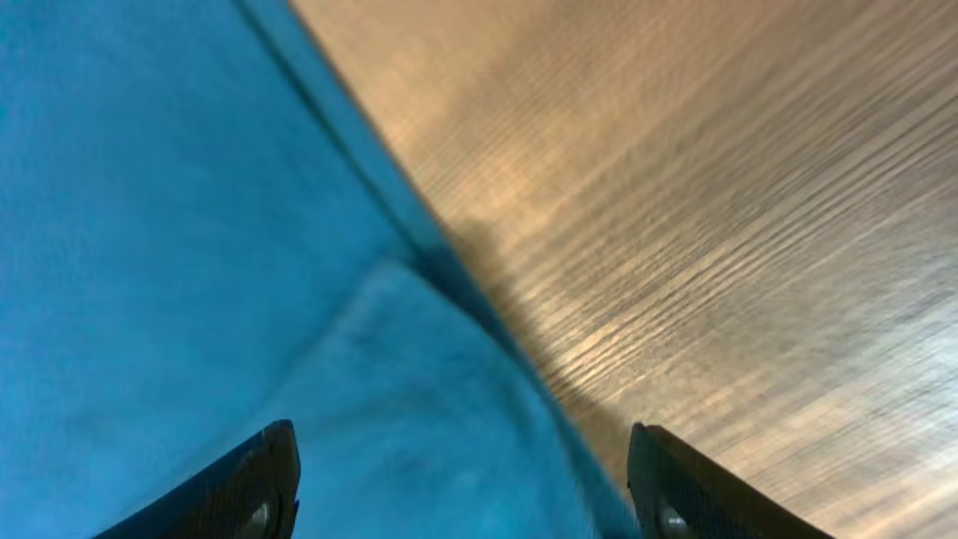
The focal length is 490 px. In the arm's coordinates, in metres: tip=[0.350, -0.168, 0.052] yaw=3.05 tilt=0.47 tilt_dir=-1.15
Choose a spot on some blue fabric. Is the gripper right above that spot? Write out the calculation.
Blue fabric: pixel (237, 291)
Spot straight below the gripper: (524, 371)
Offset right in the image: about -0.113 m
Offset up in the image: about 0.024 m
Image right, in the arm's axes = (cos(yaw), sin(yaw)) = (cos(3.05), sin(3.05)) = (-0.996, 0.091)
Image up, in the arm's axes = (-sin(yaw), cos(yaw)) = (-0.091, -0.996)
Move = offset right * image right + offset up * image up = -0.113 * (-0.996, 0.091) + 0.024 * (-0.091, -0.996) = (0.110, -0.034) m
Goal = tip + move = (0.350, -0.168) + (0.110, -0.034) = (0.460, -0.202) m
Length of the move = sqrt(0.110^2 + (-0.034)^2) = 0.115 m
Lined up (within 0.02 m)? 0.115 >= 0.02, so no
